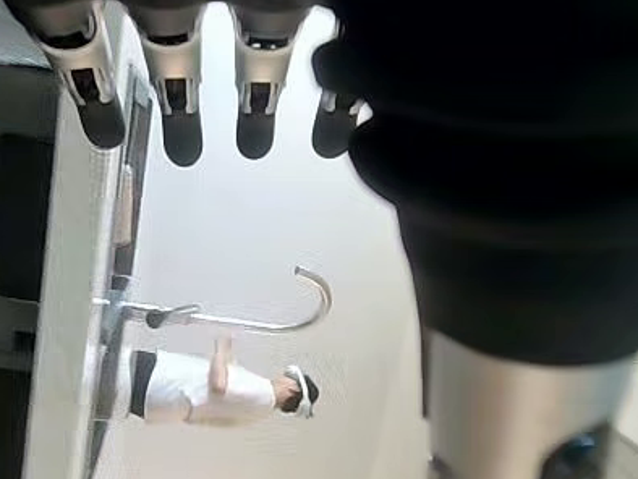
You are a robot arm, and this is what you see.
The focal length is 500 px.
A string stretched from the point at (386,191) to the point at (447,258) would measure 13 mm.
The depth at the point at (546,394) is 78 mm.
In camera coordinates, the point at (470,337) has a depth of 79 mm.
The actual distance between the point at (470,337) and the point at (42,39) is close to 116 mm.
The estimated depth of the point at (465,241) from the camera is 70 mm.
From the camera's viewpoint, the farther of the point at (386,191) and the point at (42,39) is the point at (42,39).
A straight line from the point at (465,241) to the point at (429,308) would be 17 mm long.
